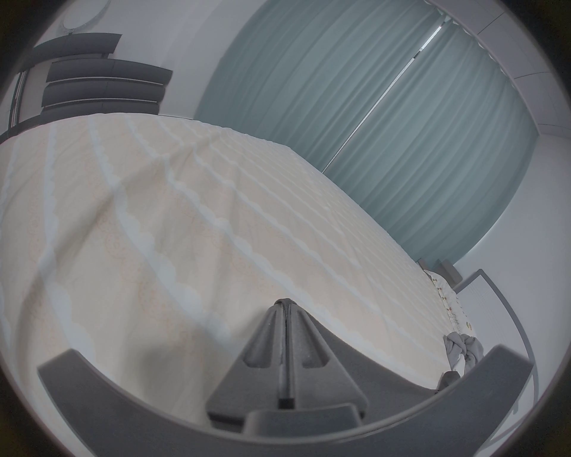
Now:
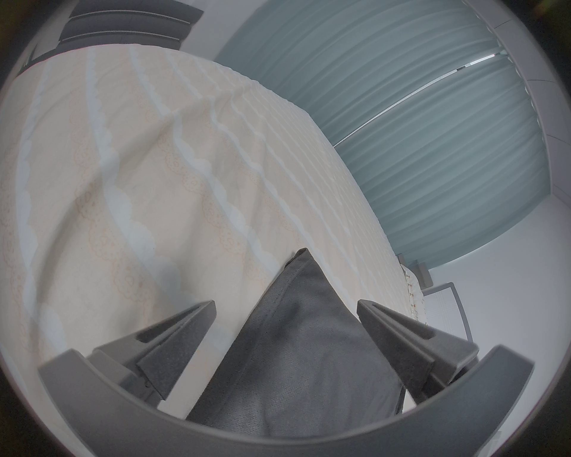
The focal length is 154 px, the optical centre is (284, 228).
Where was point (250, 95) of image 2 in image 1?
[220, 142]
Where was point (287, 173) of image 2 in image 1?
[266, 218]
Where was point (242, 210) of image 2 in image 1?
[198, 288]
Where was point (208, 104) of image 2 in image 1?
[163, 164]
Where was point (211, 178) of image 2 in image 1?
[156, 255]
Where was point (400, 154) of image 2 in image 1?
[389, 160]
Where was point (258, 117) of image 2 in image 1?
[228, 163]
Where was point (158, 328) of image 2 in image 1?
on the gripper
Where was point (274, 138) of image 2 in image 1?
[248, 181]
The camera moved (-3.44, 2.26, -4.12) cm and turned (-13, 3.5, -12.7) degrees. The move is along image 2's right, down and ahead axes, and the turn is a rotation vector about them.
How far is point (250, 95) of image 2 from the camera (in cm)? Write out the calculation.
Match in image 1: (220, 142)
Lens distortion: too large to triangulate
Estimated depth ≈ 30.7 cm
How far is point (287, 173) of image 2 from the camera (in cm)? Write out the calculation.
Match in image 1: (266, 218)
Lens distortion: small
Corrected for the turn = (266, 218) rotated by (13, -3.5, 12.7) degrees = (262, 177)
Parallax in x = 262 − 287 = -25 px
Pixels from centre = 262 − 284 = -22 px
Depth = (focal length × move right − pixels from centre × move ahead) / parallax = (154 × (-3.44) − (-22) × (-4.12)) / (-25) = (-529.76 − 90.64) / (-25) = -620.4 / (-25) = 24.8 cm
